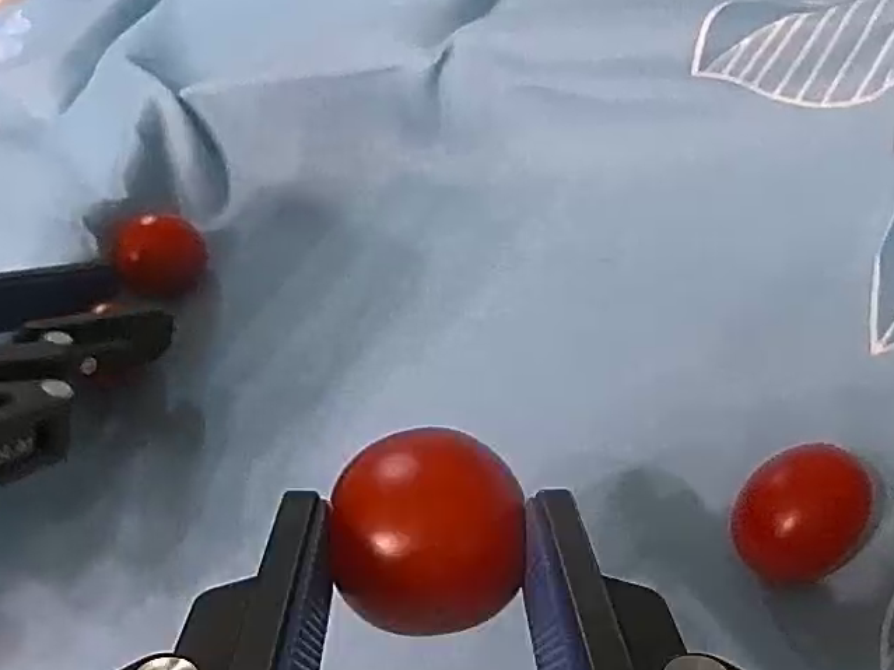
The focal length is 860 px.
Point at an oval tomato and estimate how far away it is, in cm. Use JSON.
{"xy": [428, 518], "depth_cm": 11.0}
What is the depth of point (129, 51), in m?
0.391
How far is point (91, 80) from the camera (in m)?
0.416
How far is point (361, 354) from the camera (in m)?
0.242
